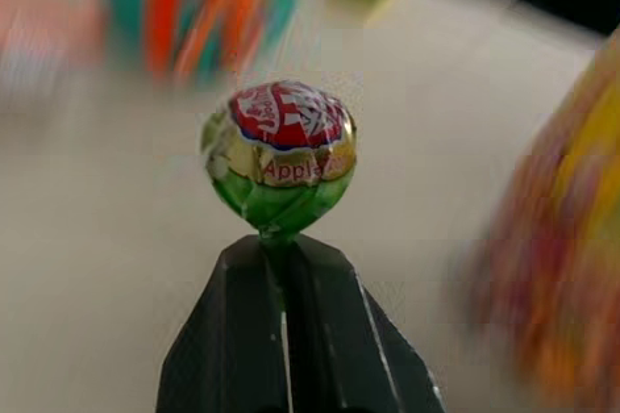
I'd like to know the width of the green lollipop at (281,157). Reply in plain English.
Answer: The span of the green lollipop at (281,157) from edge to edge is 27 mm.
